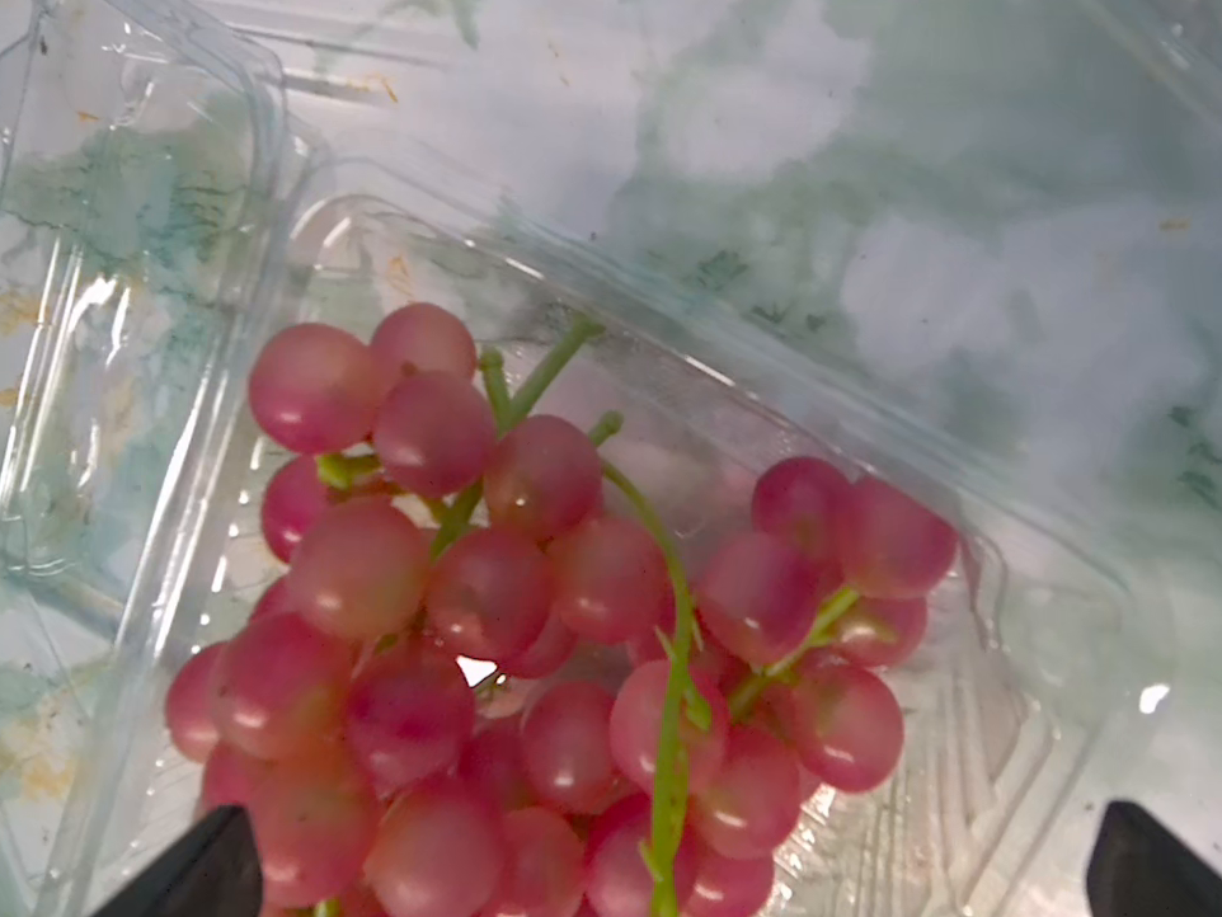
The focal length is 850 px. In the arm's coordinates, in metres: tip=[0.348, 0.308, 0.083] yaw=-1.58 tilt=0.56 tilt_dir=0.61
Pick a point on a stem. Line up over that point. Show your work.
Stem: at (684, 602)
Going straight down, the gripper lands at: (730, 729)
Error right in the picture ≈ -0.007 m
Error up in the picture ≈ 0.017 m
Picture right, in the arm's axes = (cos(yaw), sin(yaw)) = (cos(-1.58), sin(-1.58)) = (-0.009, -1.000)
Picture up, in the arm's axes = (-sin(yaw), cos(yaw)) = (1.000, -0.009)
Move = error right · picture right + error up · picture up = -0.007 · (-0.009, -1.000) + 0.017 · (1.000, -0.009) = (0.017, 0.007) m
Target = tip + move = (0.348, 0.308) + (0.017, 0.007) = (0.365, 0.315) m
Length of the move = √(0.017² + 0.007²) = 0.018 m
Lined up before moving (within 0.02 m)? 0.018 < 0.02, so yes
